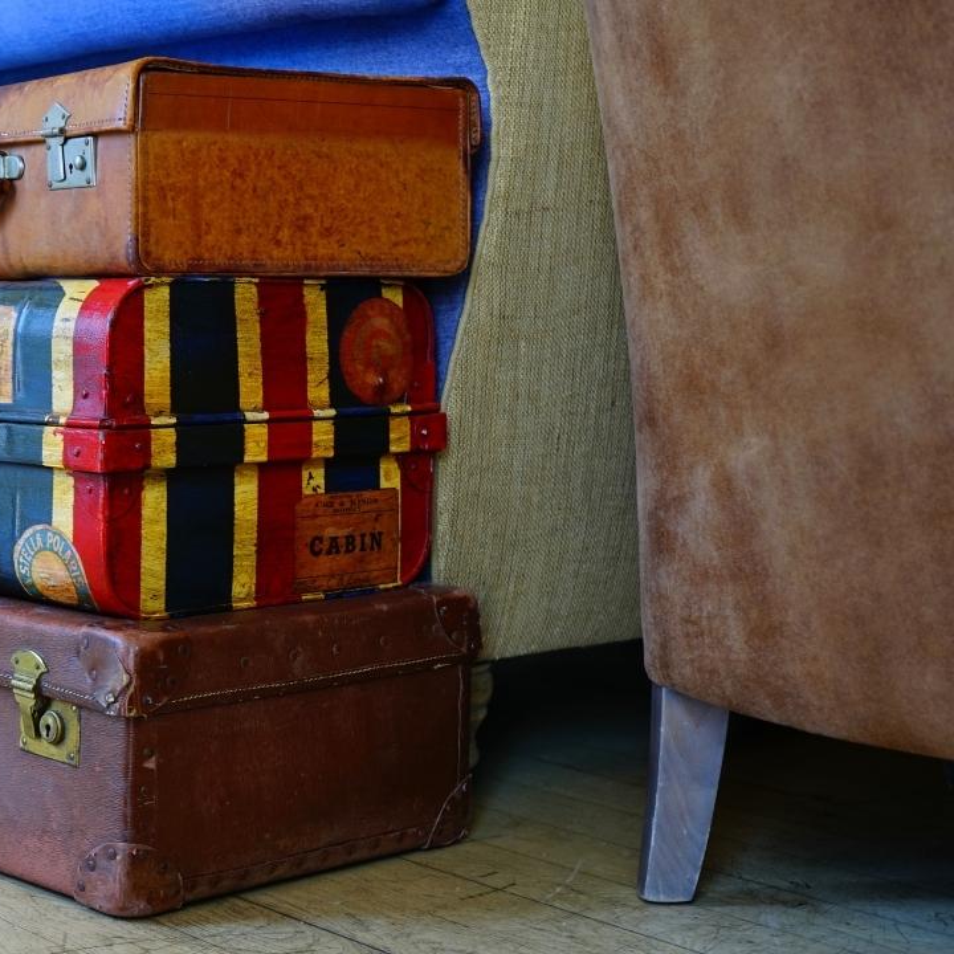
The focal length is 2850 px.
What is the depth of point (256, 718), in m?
2.056
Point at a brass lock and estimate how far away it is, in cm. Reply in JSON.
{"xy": [43, 713], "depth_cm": 205.6}
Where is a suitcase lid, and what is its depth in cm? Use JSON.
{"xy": [88, 640], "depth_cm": 200.7}
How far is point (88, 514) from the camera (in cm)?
201.6
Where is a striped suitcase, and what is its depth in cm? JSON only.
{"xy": [89, 436], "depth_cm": 199.6}
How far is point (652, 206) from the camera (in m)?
1.933
